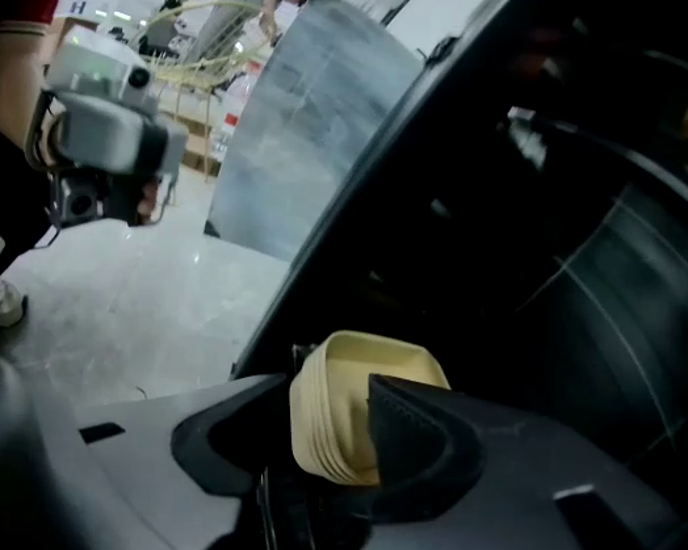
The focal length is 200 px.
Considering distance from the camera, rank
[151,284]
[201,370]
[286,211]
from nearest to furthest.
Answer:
[201,370] → [151,284] → [286,211]

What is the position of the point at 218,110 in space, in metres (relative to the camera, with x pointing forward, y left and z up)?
(0.723, 0.626, 0.855)

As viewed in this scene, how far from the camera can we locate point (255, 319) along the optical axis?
50.3cm

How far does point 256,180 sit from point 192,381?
564mm

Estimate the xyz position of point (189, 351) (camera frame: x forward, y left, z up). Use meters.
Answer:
(0.338, 0.329, -0.166)

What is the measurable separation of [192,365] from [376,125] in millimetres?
792

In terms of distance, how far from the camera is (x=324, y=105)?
0.45 m

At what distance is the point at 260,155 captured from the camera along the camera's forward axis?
19.49 inches

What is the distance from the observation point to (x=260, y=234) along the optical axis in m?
0.67

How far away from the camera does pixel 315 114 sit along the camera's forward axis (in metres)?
0.46

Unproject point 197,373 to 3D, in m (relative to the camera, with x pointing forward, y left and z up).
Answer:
(0.317, 0.296, -0.204)

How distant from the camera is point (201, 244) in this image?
0.56 meters

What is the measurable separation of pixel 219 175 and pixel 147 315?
0.44m

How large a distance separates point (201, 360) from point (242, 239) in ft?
1.49

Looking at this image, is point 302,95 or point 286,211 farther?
point 286,211

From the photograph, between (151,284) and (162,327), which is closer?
(162,327)

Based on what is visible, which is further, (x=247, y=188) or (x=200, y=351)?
(x=247, y=188)

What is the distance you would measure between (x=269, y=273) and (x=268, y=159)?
0.38 meters

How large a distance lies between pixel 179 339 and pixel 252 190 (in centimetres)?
47.2

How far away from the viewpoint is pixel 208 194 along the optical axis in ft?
2.52

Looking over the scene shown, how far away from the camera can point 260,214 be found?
0.62 metres

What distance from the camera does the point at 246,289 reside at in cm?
55.4

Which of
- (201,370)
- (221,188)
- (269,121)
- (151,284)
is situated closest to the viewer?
(201,370)
